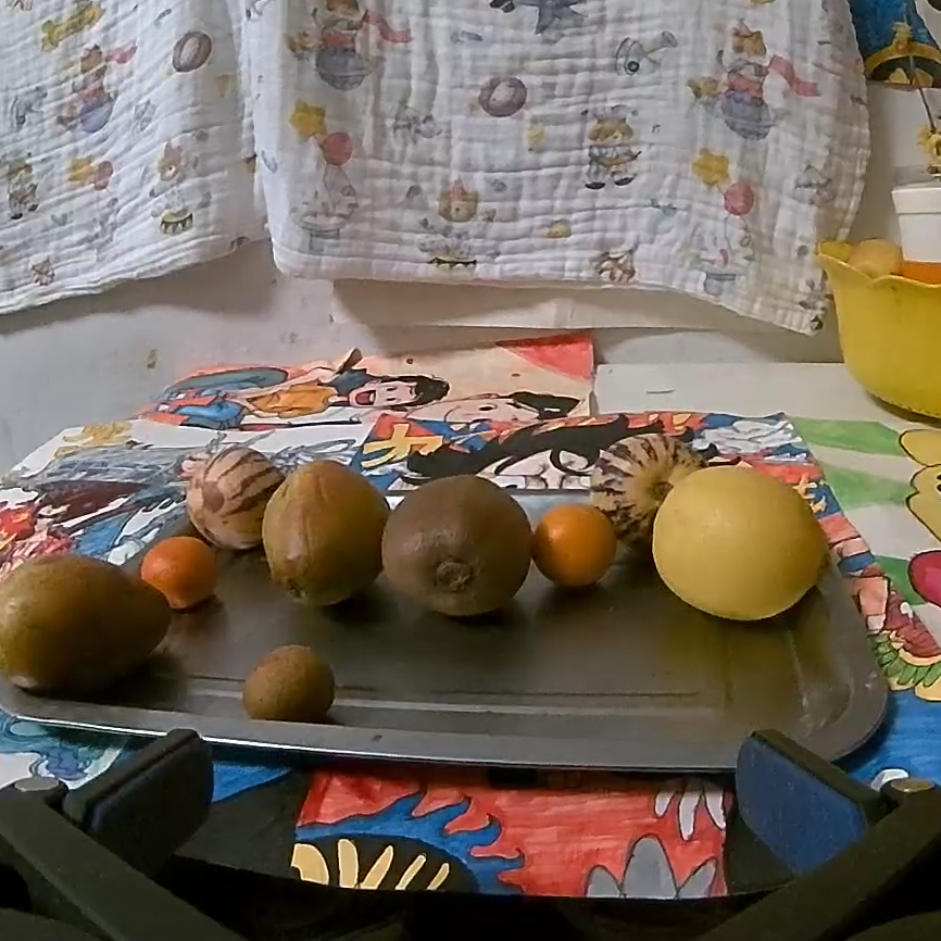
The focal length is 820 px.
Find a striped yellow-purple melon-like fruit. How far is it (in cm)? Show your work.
Pixel: (637, 472)
Edges: (610, 519), (669, 436)
Span in pixels = sqrt((669 - 610)^2 + (519 - 436)^2) = 102 px
Actual span: about 4.2 cm
Distance from the camera = focal length * actual span / span in pixels = 820 * 4.2 / 102 = 33.8 cm
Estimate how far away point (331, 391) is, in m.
0.638
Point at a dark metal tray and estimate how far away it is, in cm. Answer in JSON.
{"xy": [625, 677], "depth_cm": 26.3}
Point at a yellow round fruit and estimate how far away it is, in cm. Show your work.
Pixel: (739, 544)
Edges: (707, 611), (770, 476)
Span in pixels = sqrt((770 - 707)^2 + (611 - 476)^2) = 149 px
Actual span: about 5.1 cm
Distance from the camera = focal length * actual span / span in pixels = 820 * 5.1 / 149 = 28.1 cm
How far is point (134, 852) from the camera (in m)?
0.096
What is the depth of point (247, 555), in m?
0.375
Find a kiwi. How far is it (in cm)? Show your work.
Pixel: (455, 550)
Edges: (395, 510), (524, 579)
Span in pixels = sqrt((524 - 395)^2 + (579 - 510)^2) = 146 px
Actual span: about 5.4 cm
Distance from the camera = focal length * actual span / span in pixels = 820 * 5.4 / 146 = 30.3 cm
